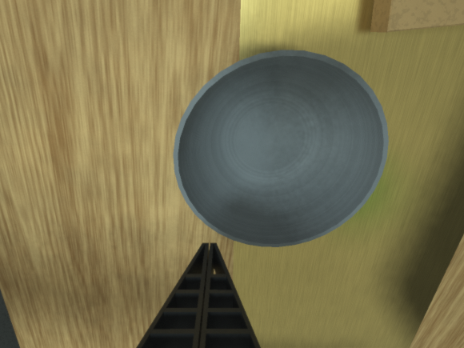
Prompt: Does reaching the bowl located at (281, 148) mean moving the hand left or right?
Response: Right, as far as I can tell.

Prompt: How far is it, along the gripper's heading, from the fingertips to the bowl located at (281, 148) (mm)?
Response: It's 94 millimeters.

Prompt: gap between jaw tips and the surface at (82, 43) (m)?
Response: I'd put it at 0.168 meters.

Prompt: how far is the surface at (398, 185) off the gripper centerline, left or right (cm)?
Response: It comes to 16.2 centimeters right.

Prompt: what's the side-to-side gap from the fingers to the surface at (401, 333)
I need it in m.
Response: Approximately 0.219 meters right.

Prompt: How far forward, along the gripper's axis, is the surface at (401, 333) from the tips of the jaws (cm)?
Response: Close to 9.8 centimeters.

